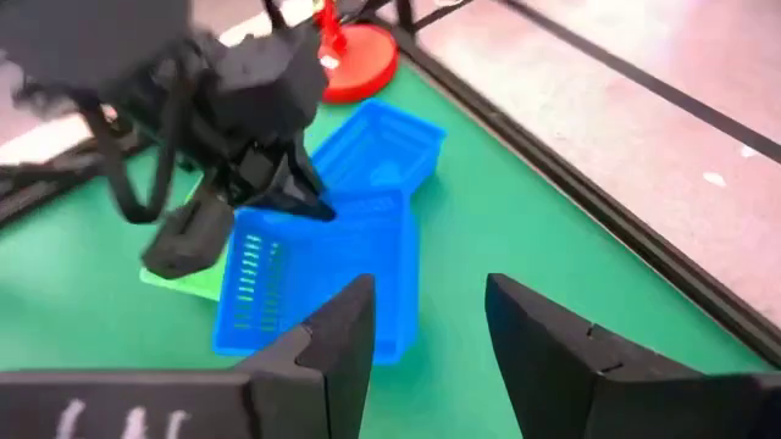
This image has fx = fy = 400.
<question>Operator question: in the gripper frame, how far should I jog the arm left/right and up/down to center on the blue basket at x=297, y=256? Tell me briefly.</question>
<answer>You'd move 10.0cm left and 10.2cm down.</answer>
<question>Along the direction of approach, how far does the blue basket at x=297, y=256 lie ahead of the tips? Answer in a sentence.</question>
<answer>Measured along the approach axis, the fingertips are short of the blue basket at x=297, y=256 by 23.6cm.</answer>
